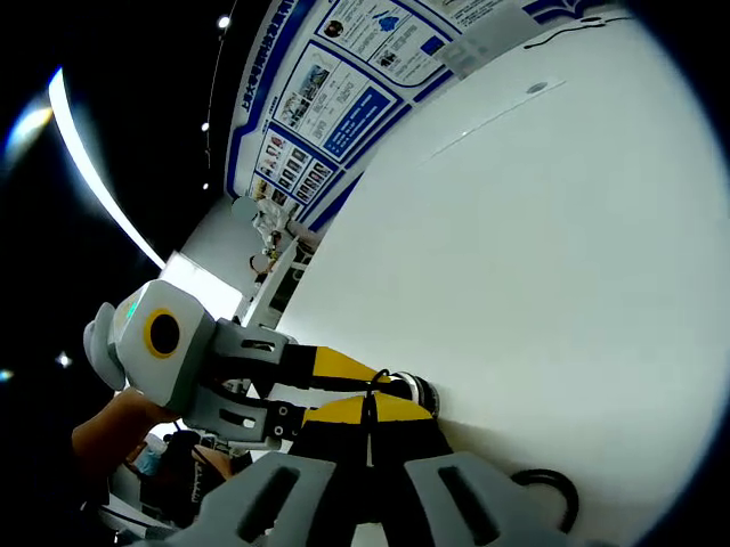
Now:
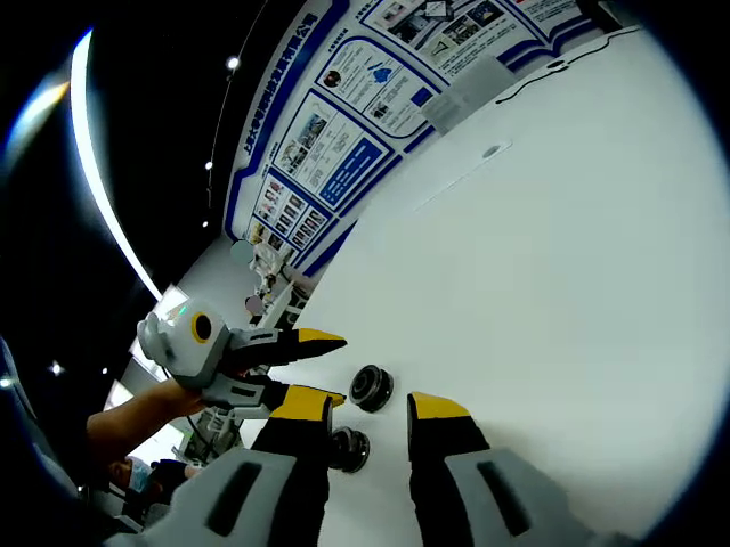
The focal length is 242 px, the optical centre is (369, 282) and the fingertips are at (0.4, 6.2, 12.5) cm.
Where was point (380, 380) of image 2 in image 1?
[422, 391]
